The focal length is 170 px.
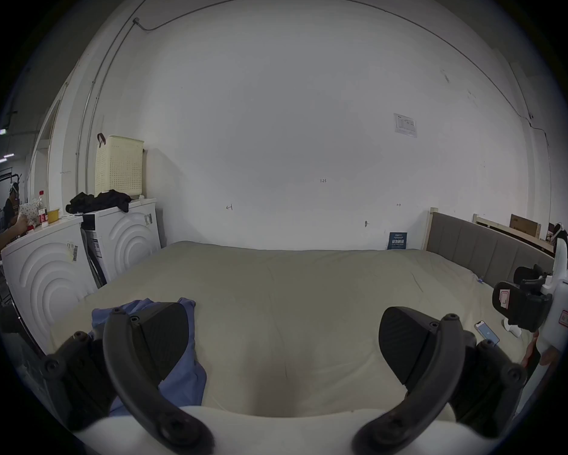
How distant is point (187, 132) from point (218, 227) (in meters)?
0.77

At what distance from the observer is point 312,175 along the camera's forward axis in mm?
1081

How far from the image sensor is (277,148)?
41.29 inches

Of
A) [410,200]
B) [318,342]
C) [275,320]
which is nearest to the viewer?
[318,342]

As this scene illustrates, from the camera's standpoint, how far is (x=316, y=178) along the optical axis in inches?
42.72

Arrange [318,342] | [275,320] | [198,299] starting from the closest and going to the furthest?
[318,342] → [275,320] → [198,299]

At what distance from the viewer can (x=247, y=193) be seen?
44.45 inches

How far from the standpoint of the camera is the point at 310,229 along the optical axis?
1.16 meters

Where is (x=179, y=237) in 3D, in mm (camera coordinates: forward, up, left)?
(1234, -85, 849)

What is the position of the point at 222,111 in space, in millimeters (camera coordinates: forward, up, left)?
(990, 823, 444)

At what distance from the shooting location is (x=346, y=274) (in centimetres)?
78.8

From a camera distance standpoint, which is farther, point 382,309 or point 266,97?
point 266,97

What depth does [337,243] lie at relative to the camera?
3.873 feet

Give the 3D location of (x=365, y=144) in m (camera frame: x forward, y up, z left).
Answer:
(1.008, 0.576, -0.560)

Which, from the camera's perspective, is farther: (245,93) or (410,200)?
(410,200)

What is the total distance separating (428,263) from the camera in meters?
0.81

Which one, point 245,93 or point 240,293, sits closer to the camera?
point 240,293

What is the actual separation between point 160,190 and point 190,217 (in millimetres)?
365

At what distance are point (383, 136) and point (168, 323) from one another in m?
1.39

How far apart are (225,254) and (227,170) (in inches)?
22.42

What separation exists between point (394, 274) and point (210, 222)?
1231mm

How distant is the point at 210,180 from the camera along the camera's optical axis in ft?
3.66

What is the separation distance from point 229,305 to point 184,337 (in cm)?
54.4
